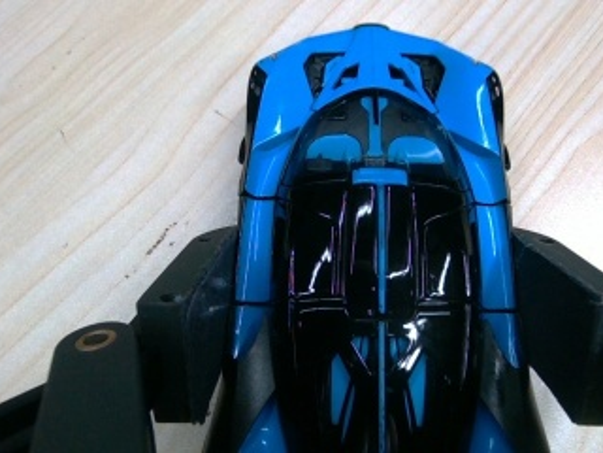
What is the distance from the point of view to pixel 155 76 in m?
0.146

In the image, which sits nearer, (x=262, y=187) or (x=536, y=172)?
(x=262, y=187)

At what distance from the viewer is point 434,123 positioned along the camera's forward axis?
8.5cm

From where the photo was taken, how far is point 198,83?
0.143 meters

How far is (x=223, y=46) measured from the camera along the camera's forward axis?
0.483 feet

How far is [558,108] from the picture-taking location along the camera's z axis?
12.4cm

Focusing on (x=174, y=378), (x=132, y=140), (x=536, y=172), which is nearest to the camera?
(x=174, y=378)

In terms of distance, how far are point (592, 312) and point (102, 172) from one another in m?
0.136

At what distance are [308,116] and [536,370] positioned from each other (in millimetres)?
70

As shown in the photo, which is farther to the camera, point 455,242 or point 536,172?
point 536,172

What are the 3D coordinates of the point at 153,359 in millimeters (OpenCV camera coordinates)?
(-23, 21, 66)

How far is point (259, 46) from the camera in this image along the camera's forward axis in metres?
0.145

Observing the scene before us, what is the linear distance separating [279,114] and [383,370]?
0.187 feet

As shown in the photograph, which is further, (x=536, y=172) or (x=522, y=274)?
(x=536, y=172)

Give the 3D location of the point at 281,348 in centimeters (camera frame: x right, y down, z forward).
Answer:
(-0.3, 2.1, 7.2)

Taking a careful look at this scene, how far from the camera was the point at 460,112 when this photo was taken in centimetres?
8.7

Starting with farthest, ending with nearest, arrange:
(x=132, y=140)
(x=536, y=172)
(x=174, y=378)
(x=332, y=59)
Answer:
(x=132, y=140) → (x=536, y=172) → (x=332, y=59) → (x=174, y=378)

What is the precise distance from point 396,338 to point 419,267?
14 mm

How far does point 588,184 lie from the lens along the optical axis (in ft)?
0.378

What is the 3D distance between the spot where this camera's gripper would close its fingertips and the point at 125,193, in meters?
0.078

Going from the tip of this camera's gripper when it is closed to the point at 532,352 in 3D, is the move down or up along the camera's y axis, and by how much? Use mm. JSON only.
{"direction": "down", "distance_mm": 17}

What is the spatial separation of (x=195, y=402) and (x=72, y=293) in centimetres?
7.5

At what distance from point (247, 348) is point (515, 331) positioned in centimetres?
4.9

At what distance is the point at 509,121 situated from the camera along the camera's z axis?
0.125 meters

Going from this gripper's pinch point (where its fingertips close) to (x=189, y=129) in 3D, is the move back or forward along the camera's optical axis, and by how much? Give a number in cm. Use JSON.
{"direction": "forward", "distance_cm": 2.5}

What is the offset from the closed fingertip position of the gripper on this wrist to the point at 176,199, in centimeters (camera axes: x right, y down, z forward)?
(-5.7, -1.6, 1.7)

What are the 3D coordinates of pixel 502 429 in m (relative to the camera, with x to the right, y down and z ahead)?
(0.033, 0.033, 0.063)
